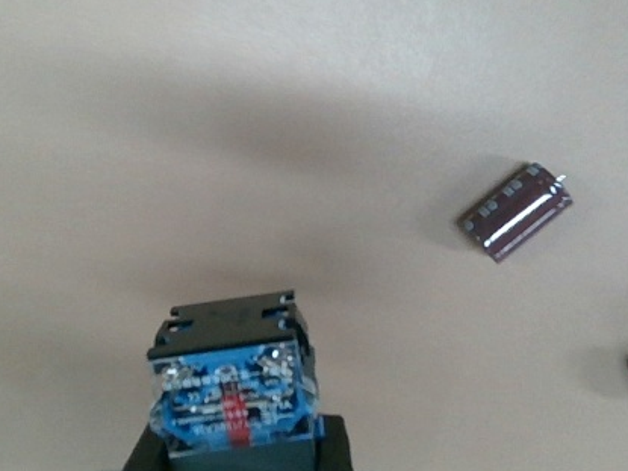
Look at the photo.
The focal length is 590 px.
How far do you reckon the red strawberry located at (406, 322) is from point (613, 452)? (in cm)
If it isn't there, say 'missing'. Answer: missing
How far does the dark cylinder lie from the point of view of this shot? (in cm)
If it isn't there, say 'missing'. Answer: 31.2 cm
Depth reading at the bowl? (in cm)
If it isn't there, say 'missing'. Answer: missing
